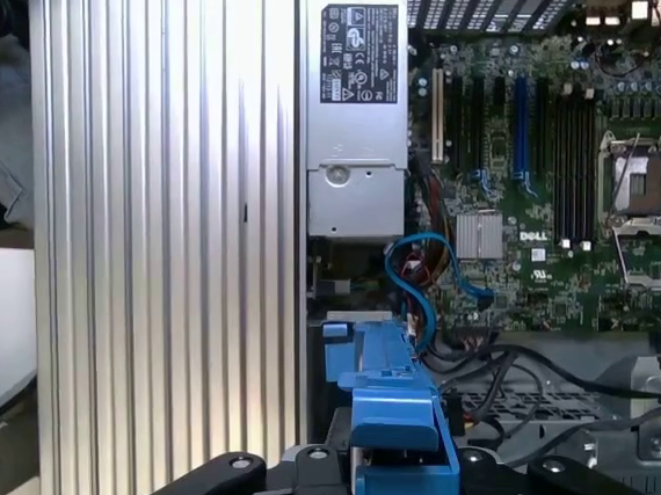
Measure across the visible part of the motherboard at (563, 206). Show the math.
True size ≈ 28.0 cm
Edge pixels: (563, 36), (563, 329)
Apparent size = 329 - 36 = 293 px
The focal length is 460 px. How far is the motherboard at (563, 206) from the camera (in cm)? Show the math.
Distance = focal length * true size / apparent size = 460 * 28.0 / 293 = 44.0 cm
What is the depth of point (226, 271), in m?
0.464
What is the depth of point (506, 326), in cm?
44.6
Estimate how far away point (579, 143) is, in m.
0.433
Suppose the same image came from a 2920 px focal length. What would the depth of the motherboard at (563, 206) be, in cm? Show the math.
Distance = focal length * true size / apparent size = 2920 * 28.0 / 293 = 279.0 cm
